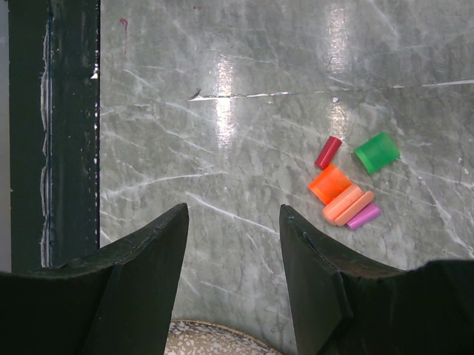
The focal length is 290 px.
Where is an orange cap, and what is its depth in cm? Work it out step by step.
Location: (331, 181)
Edges: (317, 196), (341, 173)
Size in the image = √((341 − 317)² + (196 − 173)²) = 33 px
True size ≈ 3.1 cm
Depth = focal length × true size ÷ size in the image = 290 × 3.1 ÷ 33 = 27.2 cm
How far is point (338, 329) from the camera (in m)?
0.062
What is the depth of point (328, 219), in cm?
25.7
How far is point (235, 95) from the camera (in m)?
0.296
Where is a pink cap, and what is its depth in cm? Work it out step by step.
Location: (371, 211)
Edges: (350, 228), (378, 206)
Size in the image = √((378 − 350)² + (228 − 206)²) = 36 px
True size ≈ 3.1 cm
Depth = focal length × true size ÷ size in the image = 290 × 3.1 ÷ 36 = 25.0 cm
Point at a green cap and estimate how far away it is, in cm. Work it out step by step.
Location: (379, 151)
Edges: (361, 163), (393, 142)
Size in the image = √((393 − 361)² + (163 − 142)²) = 38 px
True size ≈ 3.3 cm
Depth = focal length × true size ÷ size in the image = 290 × 3.3 ÷ 38 = 25.2 cm
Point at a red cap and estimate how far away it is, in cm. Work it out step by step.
Location: (333, 143)
Edges: (319, 167), (336, 137)
Size in the image = √((336 − 319)² + (167 − 137)²) = 34 px
True size ≈ 3.1 cm
Depth = focal length × true size ÷ size in the image = 290 × 3.1 ÷ 34 = 26.4 cm
